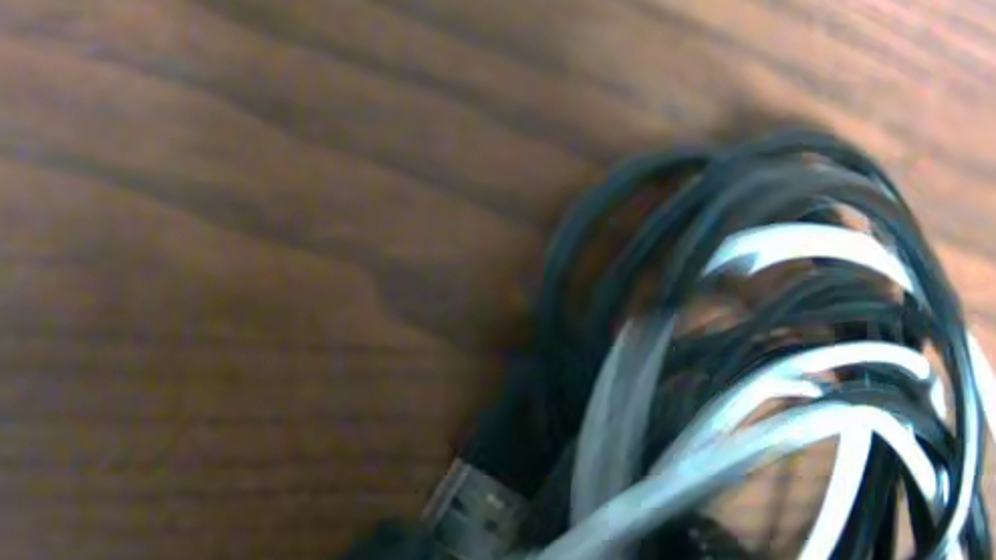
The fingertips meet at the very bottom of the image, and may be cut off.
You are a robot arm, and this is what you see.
Determine the axial distance between the fingertips and the coil at x=807, y=365.
Approximately 0.7 inches
To get the tool pointing straight at the coil at x=807, y=365, which way do I go and by how much?
1.6 inches right, then 0.8 inches up
Need the left-right offset of the metal plug at x=474, y=508 wrt the fingertips.
0.4 inches left
